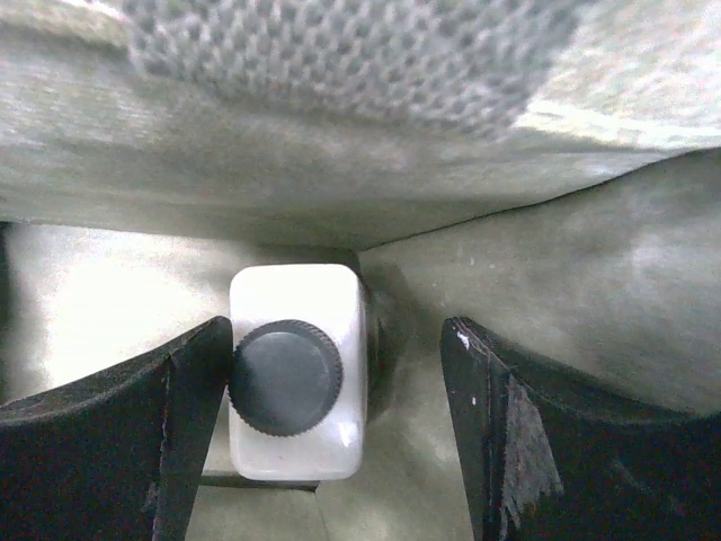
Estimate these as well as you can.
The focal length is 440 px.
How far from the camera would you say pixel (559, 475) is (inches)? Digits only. 2.7
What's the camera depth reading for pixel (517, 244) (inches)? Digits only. 4.9
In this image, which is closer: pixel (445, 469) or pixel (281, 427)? pixel (281, 427)
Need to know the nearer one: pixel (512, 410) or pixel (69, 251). pixel (512, 410)
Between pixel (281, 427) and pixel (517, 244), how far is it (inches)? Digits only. 3.4
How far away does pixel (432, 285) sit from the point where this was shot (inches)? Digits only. 6.9
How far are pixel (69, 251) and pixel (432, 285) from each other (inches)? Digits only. 9.3
